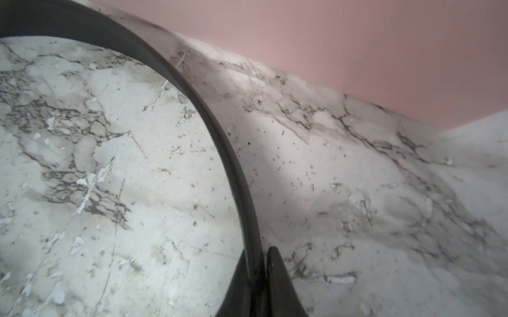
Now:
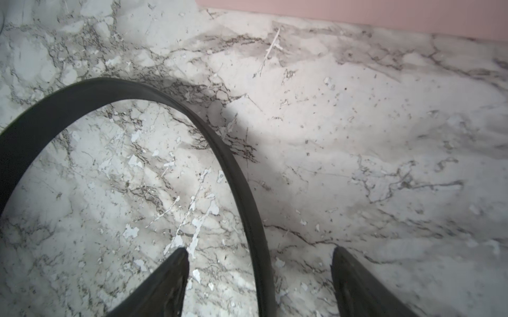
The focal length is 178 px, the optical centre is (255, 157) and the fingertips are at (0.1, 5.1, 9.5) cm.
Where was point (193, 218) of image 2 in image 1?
[25, 308]
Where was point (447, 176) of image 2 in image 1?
[342, 265]
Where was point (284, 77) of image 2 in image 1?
[181, 117]
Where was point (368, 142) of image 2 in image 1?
[265, 214]
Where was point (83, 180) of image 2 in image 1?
out of view
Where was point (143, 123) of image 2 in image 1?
out of view
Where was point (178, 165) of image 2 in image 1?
[17, 224]
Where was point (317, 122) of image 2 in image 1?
[212, 182]
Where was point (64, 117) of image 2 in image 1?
out of view
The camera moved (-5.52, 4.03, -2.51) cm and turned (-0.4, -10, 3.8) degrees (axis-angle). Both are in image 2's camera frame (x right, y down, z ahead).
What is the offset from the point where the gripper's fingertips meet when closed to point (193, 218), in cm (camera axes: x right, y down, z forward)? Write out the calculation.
Same point in image 1: (25, 308)
Lens distortion: small
Without the rotation = (25, 308) rotated by (0.4, 10, -3.8) degrees = (102, 292)
Shift in x = 102 - 193 = -91 px
Pixels from centre = 102 - 255 = -153 px
Depth = (focal length · move right - pixels from centre · move ahead) / shift = (178 · (-5.52) - (-153) · (-2.51)) / (-91) = (-982.56 - 384.03) / (-91) = -1366.59 / (-91) = 15.0 cm
Right of the camera ≈ -5.2 cm
Down from the camera ≈ 4.8 cm
Offset = (right, down, depth) - fingertips = (-5.2, 4.8, 15.0) - (0.1, 5.1, 9.5) = (-5.3, -0.3, 5.5) cm
If I closed now, would that point be between the fingertips? no
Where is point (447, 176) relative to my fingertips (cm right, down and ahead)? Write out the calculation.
Same point in image 1: (342, 265)
Lens distortion: small
Without the rotation = (342, 265) rotated by (0.4, 10, -3.8) degrees = (392, 268)
Shift in y = 268 - 176 = 92 px
Pixels from centre = 268 - 157 = 111 px
Depth = (focal length · move down - pixels from centre · move ahead) / shift = (178 · 4.03 - 111 · (-2.51)) / 92 = (717.34 - (-278.61)) / 92 = 995.95 / 92 = 10.8 cm
Right of the camera = (x - centre x) · depth / focal length = (447 - 255) · 10.8 / 178 = 11.6 cm
Down from the camera = (y - centre y) · depth / focal length = (176 - 157) · 10.8 / 178 = 1.2 cm
Offset = (right, down, depth) - fingertips = (11.6, 1.2, 10.8) - (0.1, 5.1, 9.5) = (11.5, -3.9, 1.3) cm
If I closed now, would that point be between the fingertips? no
